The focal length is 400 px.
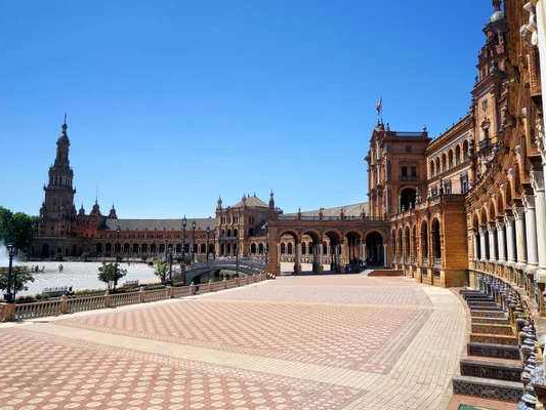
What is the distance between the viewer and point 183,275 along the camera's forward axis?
53.5 metres

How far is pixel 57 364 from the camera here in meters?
10.8

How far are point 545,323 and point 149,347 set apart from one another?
11.1 m

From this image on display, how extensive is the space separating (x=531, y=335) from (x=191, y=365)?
7.96 m

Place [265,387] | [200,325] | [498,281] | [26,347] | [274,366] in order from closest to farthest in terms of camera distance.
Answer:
1. [265,387]
2. [274,366]
3. [26,347]
4. [200,325]
5. [498,281]

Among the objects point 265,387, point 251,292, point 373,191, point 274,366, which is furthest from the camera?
point 373,191

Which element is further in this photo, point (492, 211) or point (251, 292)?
point (251, 292)

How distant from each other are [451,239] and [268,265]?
26454 mm

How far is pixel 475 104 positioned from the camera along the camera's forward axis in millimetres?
39918

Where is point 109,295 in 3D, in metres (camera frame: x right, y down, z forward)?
(-9.68, 5.36, 23.46)

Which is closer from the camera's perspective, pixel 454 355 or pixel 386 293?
pixel 454 355

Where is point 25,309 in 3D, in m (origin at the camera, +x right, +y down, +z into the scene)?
(-11.81, 4.96, 18.84)

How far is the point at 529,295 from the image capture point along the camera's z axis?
14857 mm

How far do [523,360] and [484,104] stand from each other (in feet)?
120

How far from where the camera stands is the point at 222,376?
32.0ft

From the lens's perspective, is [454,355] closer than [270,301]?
Yes

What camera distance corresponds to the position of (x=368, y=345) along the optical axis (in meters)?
12.9

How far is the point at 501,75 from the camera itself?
35.4 metres

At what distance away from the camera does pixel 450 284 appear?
3330cm

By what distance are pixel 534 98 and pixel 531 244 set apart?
9.56 m

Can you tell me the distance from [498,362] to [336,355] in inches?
179

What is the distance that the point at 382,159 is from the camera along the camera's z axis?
59.8 metres

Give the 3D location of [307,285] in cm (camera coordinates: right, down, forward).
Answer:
(334, 775, 3868)
